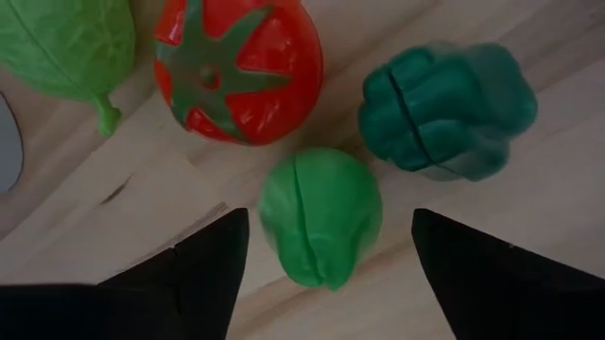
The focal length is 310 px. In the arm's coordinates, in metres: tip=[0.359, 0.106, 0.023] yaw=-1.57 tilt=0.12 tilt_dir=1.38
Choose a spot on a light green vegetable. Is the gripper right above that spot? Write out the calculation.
Light green vegetable: pixel (321, 227)
Spot straight below the gripper: (332, 225)
Error right in the image ≈ -0.003 m
Error up in the image ≈ 0.008 m
Image right, in the arm's axes = (cos(yaw), sin(yaw)) = (cos(-1.57), sin(-1.57)) = (0.001, -1.000)
Image up, in the arm's axes = (-sin(yaw), cos(yaw)) = (1.000, 0.001)
Move = error right · image right + error up · image up = -0.003 · (0.001, -1.000) + 0.008 · (1.000, 0.001) = (0.008, 0.003) m
Goal = tip + move = (0.359, 0.106) + (0.008, 0.003) = (0.367, 0.109) m
Distance to move = √(0.008² + 0.003²) = 0.009 m
Lined up (within 0.02 m)? 0.009 < 0.02, so yes
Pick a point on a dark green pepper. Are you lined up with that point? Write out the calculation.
Dark green pepper: pixel (444, 108)
Spot straight below the gripper: (332, 225)
Error right in the image ≈ 0.026 m
Error up in the image ≈ 0.045 m
Image right, in the arm's axes = (cos(yaw), sin(yaw)) = (cos(-1.57), sin(-1.57)) = (0.001, -1.000)
Image up, in the arm's axes = (-sin(yaw), cos(yaw)) = (1.000, 0.001)
Move = error right · image right + error up · image up = 0.026 · (0.001, -1.000) + 0.045 · (1.000, 0.001) = (0.045, -0.026) m
Goal = tip + move = (0.359, 0.106) + (0.045, -0.026) = (0.404, 0.080) m
Distance to move = √(0.045² + (-0.026)²) = 0.052 m
Lined up (within 0.02 m)? 0.052 ≥ 0.02, so no
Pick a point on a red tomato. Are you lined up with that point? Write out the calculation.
Red tomato: pixel (236, 70)
Spot straight below the gripper: (332, 225)
Error right in the image ≈ -0.026 m
Error up in the image ≈ 0.054 m
Image right, in the arm's axes = (cos(yaw), sin(yaw)) = (cos(-1.57), sin(-1.57)) = (0.001, -1.000)
Image up, in the arm's axes = (-sin(yaw), cos(yaw)) = (1.000, 0.001)
Move = error right · image right + error up · image up = -0.026 · (0.001, -1.000) + 0.054 · (1.000, 0.001) = (0.054, 0.026) m
Goal = tip + move = (0.359, 0.106) + (0.054, 0.026) = (0.413, 0.132) m
Distance to move = √(0.054² + 0.026²) = 0.060 m
Lined up (within 0.02 m)? 0.060 ≥ 0.02, so no
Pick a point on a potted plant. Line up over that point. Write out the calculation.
Potted plant: pixel (65, 42)
Spot straight below the gripper: (332, 225)
Error right in the image ≈ -0.083 m
Error up in the image ≈ 0.062 m
Image right, in the arm's axes = (cos(yaw), sin(yaw)) = (cos(-1.57), sin(-1.57)) = (0.001, -1.000)
Image up, in the arm's axes = (-sin(yaw), cos(yaw)) = (1.000, 0.001)
Move = error right · image right + error up · image up = -0.083 · (0.001, -1.000) + 0.062 · (1.000, 0.001) = (0.062, 0.083) m
Goal = tip + move = (0.359, 0.106) + (0.062, 0.083) = (0.421, 0.189) m
Distance to move = √(0.062² + 0.083²) = 0.104 m
Lined up to begin with (within 0.02 m)? 0.104 ≥ 0.02, so no
